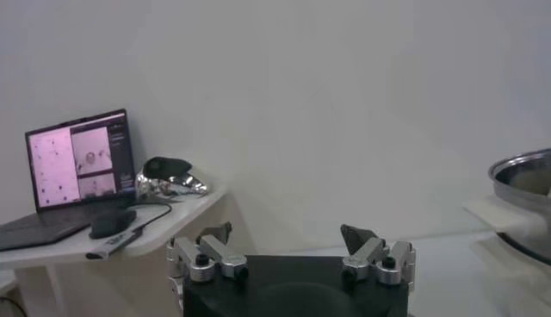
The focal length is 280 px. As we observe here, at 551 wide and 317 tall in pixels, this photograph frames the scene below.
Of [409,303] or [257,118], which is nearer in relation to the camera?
[409,303]

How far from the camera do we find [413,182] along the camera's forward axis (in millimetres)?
674

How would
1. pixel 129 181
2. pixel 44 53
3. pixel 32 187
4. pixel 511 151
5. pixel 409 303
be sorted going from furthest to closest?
pixel 32 187, pixel 44 53, pixel 129 181, pixel 511 151, pixel 409 303

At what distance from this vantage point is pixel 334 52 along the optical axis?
2.210ft

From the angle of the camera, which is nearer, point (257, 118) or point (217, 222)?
point (257, 118)

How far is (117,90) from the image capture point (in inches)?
31.82

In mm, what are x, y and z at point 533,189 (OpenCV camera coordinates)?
(375, 44, 410)

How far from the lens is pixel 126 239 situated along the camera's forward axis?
444 mm

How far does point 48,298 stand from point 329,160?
3.161 ft

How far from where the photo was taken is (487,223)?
30.8cm

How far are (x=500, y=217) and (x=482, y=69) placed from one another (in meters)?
0.452

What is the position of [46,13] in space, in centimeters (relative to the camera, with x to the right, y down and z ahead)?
(-67.2, -42.7, 82.0)

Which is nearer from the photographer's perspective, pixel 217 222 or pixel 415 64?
pixel 415 64

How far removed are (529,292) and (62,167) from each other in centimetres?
106.4

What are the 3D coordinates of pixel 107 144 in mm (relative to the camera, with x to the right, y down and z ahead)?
(-479, -44, 794)

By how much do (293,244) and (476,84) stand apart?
57.4 centimetres

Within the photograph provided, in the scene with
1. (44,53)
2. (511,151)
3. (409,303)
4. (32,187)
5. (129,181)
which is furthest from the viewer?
(32,187)

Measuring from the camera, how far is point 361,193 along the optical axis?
70.3 cm

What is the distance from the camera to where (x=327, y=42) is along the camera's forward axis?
2.209ft

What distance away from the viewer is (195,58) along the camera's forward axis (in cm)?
74.6

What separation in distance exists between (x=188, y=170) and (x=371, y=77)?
502mm

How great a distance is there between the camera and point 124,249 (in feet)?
1.423

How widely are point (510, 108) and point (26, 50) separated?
1313 mm
